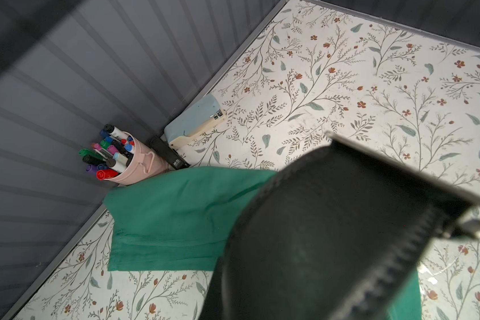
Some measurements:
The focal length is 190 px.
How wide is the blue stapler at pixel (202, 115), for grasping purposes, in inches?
~2.4 inches
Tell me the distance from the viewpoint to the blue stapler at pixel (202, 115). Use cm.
~42.7 centimetres
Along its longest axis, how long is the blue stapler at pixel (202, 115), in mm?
~142 millimetres
